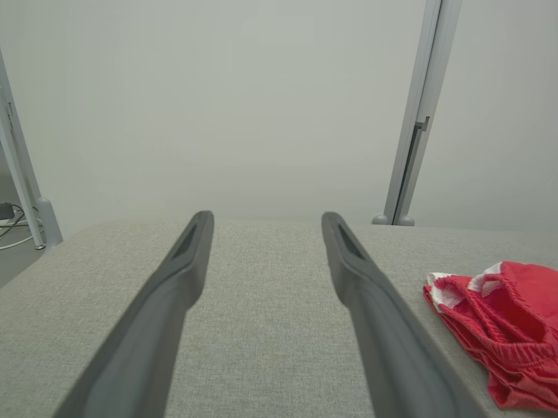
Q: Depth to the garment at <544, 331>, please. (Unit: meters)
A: 0.20m
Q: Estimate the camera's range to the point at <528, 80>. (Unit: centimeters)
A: 61cm
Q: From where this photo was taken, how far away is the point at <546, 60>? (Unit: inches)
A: 23in
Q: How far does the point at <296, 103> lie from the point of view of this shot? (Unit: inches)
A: 26in
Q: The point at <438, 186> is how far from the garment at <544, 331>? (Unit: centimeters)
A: 60cm
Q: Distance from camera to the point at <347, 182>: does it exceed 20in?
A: yes
